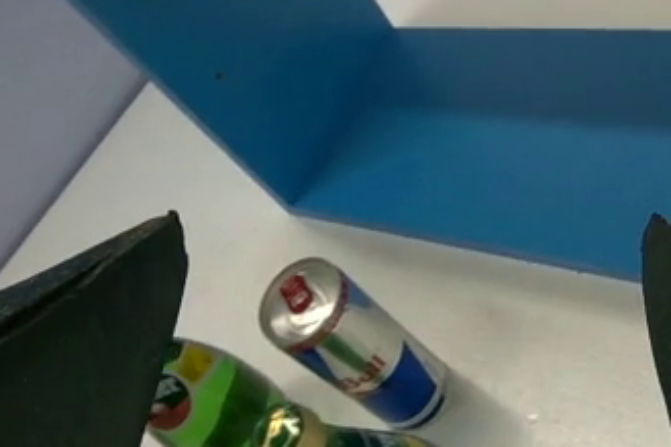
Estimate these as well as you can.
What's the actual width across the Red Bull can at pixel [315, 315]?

0.049 metres

